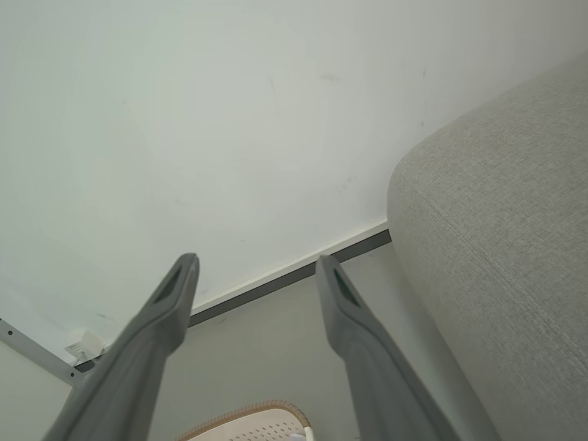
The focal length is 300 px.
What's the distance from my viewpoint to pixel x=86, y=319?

Roughly 0.876m

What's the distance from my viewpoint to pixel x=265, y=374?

Roughly 0.658m

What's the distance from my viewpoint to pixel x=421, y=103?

Roughly 0.644m

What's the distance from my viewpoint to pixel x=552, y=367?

Roughly 0.196m

